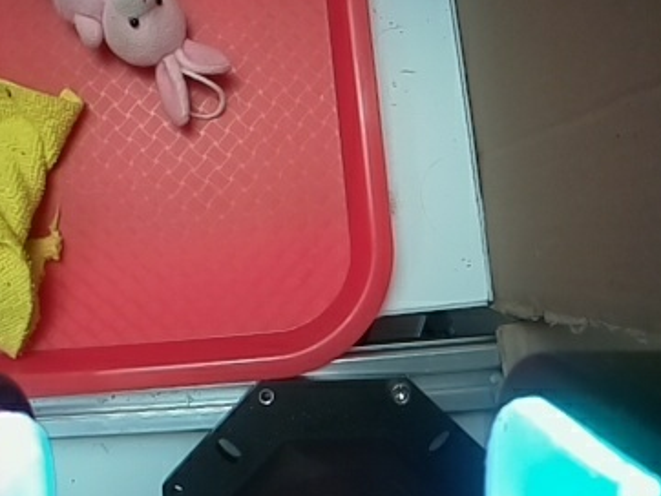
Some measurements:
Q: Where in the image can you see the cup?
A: This photo doesn't show any cup.
Q: Can you see the tray?
A: Yep.
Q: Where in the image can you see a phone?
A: I don't see any phone in this image.
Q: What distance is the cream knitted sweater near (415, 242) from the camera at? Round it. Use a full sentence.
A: I don't see the cream knitted sweater anywhere in the frame.
Q: Tell me how far into the scene pixel (278, 261) sits, measured from the camera. Round it. Use a full sentence.
A: The z-distance from the camera to pixel (278, 261) is 30 centimeters.
